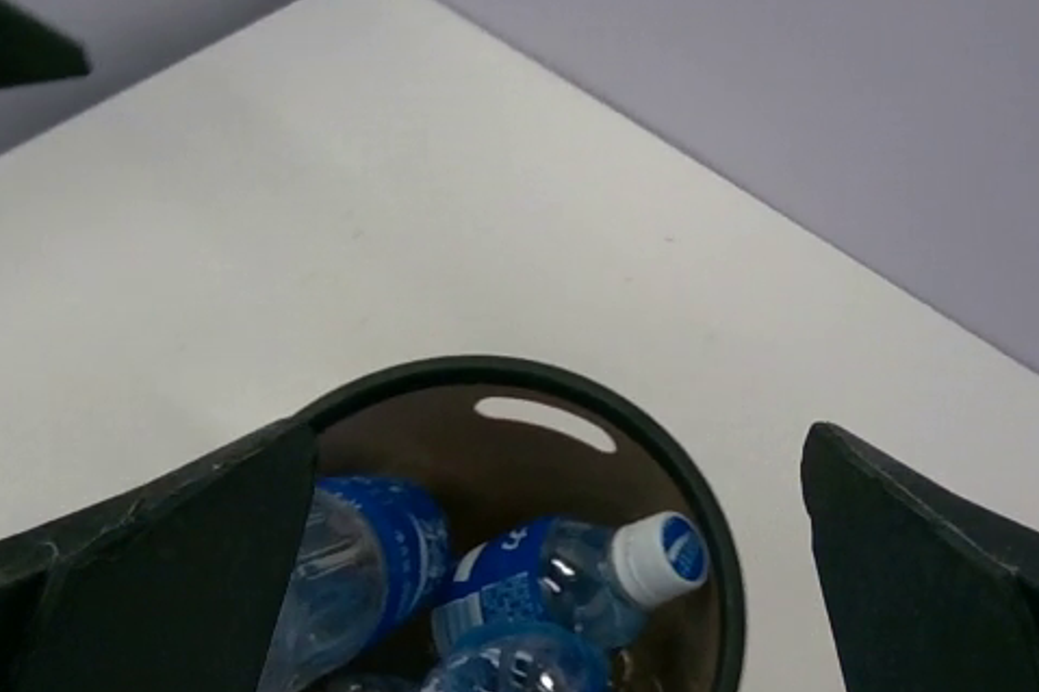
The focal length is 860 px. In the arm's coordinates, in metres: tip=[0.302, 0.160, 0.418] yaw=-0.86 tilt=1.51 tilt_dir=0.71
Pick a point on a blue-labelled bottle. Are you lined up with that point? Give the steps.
Blue-labelled bottle: pixel (584, 578)
Where the gripper would land if lowered vertically: (553, 654)
Offset right in the image: about 0.011 m
Offset up in the image: about 0.045 m
Image right, in the arm's axes = (cos(yaw), sin(yaw)) = (cos(-0.86), sin(-0.86)) = (0.652, -0.758)
Image up, in the arm's axes = (-sin(yaw), cos(yaw)) = (0.758, 0.652)
Move = offset right * image right + offset up * image up = 0.011 * (0.652, -0.758) + 0.045 * (0.758, 0.652) = (0.041, 0.021) m
Goal = tip + move = (0.302, 0.160) + (0.041, 0.021) = (0.343, 0.181) m
Length of the move = sqrt(0.041^2 + 0.021^2) = 0.046 m
Lined up (within 0.02 m)? 0.046 >= 0.02, so no
